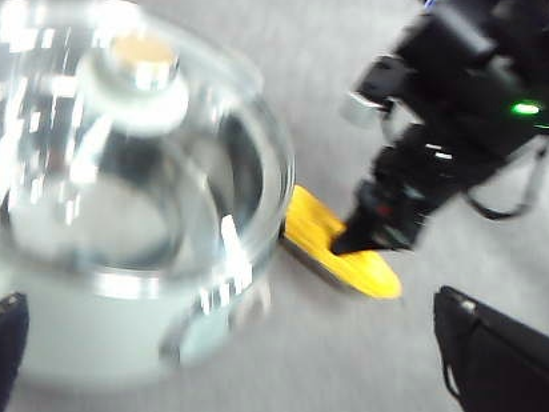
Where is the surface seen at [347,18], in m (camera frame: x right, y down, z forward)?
(0.107, -0.278, 0.898)

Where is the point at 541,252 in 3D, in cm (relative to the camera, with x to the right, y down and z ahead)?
(29.6, 5.1, 70.1)

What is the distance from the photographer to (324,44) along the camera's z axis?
32.49 inches

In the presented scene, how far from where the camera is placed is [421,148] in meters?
0.429

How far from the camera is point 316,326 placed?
0.517m

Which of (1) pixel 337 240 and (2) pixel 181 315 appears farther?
(1) pixel 337 240

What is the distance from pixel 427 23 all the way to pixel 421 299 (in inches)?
11.29

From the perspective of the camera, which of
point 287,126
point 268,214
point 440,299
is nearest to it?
point 440,299

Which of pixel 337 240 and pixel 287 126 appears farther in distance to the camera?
pixel 287 126

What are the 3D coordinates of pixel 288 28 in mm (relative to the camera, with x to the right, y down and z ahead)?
(19, -241, 817)

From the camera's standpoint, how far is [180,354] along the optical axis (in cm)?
37.1

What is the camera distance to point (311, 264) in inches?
21.94

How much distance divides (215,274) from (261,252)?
0.044 metres

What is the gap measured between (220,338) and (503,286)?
36.2 cm

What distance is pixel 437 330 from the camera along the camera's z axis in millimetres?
136

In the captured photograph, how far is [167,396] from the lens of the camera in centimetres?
42.8

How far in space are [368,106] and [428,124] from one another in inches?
1.66

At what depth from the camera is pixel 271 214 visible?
399 mm

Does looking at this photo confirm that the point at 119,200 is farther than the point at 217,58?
Yes

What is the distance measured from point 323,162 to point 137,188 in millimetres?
229

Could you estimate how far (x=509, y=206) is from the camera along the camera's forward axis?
73.9cm

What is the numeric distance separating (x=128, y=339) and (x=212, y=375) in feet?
0.403

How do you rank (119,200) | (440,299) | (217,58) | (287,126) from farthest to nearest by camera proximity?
(287,126) → (119,200) → (217,58) → (440,299)
